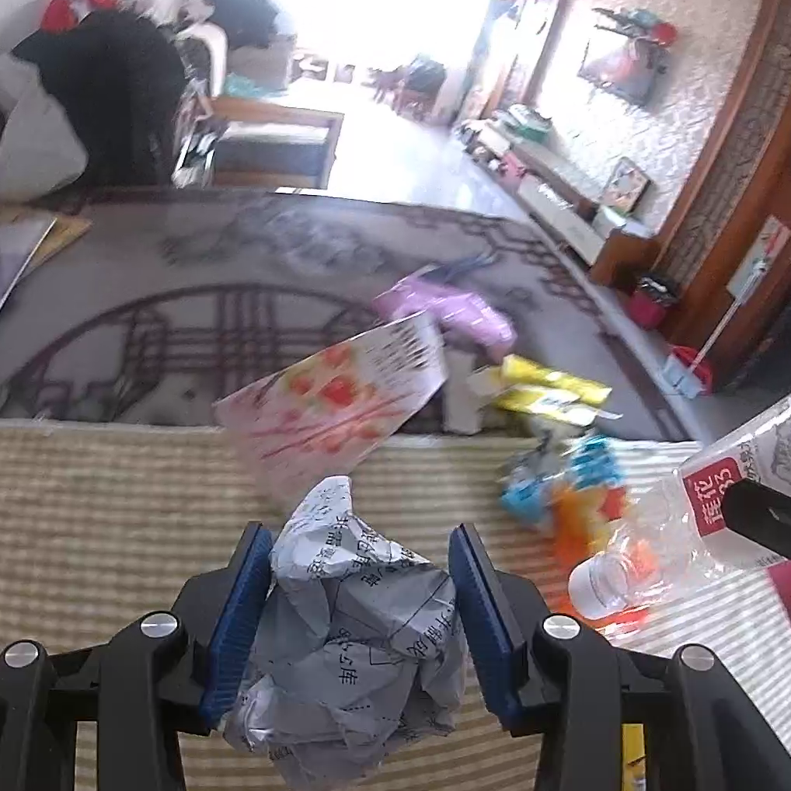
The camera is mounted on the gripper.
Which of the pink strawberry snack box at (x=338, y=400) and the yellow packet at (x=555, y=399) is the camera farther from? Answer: yellow packet
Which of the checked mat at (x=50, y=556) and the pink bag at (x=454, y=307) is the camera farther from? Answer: pink bag
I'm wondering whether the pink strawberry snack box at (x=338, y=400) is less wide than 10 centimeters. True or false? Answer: True.
